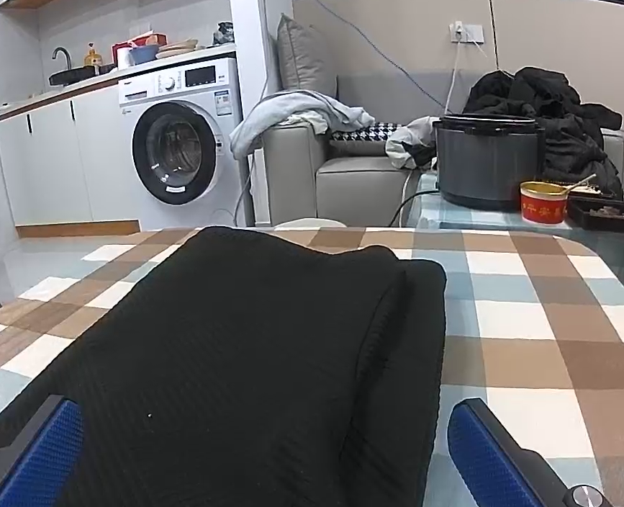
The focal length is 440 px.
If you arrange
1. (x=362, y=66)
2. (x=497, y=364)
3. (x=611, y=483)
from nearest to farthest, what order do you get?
(x=611, y=483) < (x=497, y=364) < (x=362, y=66)

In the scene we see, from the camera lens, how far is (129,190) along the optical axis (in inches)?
100.33

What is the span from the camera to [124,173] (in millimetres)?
2525

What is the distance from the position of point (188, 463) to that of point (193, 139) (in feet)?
7.399

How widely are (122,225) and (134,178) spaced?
1.158 feet

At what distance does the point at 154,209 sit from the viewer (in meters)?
2.423

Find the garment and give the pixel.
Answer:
[232, 389]

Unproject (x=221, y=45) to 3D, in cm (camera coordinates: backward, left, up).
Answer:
(-221.8, 47.2, 115.5)

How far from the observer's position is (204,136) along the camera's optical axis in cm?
217.7

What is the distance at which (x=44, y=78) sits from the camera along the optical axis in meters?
3.106

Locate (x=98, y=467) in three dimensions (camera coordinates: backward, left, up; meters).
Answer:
(-0.218, 0.125, -0.126)

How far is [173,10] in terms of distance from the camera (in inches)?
108.73

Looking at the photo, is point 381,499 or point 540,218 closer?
point 381,499

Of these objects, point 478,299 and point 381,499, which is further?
point 478,299

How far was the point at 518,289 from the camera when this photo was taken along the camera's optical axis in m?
0.430

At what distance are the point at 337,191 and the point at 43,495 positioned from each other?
6.155 ft

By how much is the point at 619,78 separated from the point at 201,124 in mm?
2669

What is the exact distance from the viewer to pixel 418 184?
5.313 ft
